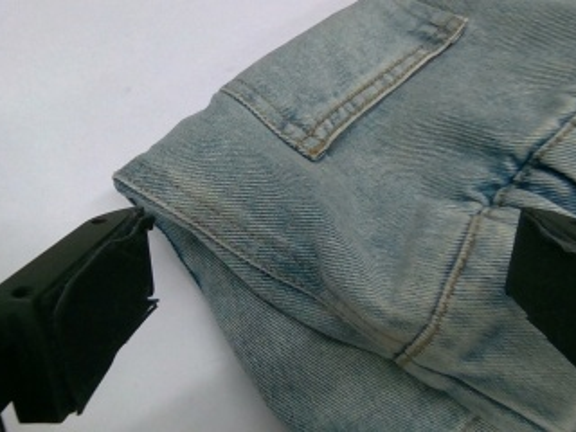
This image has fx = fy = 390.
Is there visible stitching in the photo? Yes, there are lines of stitching along the seams of the fabric.
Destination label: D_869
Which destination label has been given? The destination label is D_869.
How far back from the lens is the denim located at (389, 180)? around 13.6 centimeters
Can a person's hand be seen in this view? No, there isn't one.
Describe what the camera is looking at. A faded blue denim item, which looks like a garment, lies on a plain pale surface. Its seams are stitched in a brownish thread. Two black gripper fingers show at the left and right edges of the view.
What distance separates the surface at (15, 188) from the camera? around 17.4 centimeters
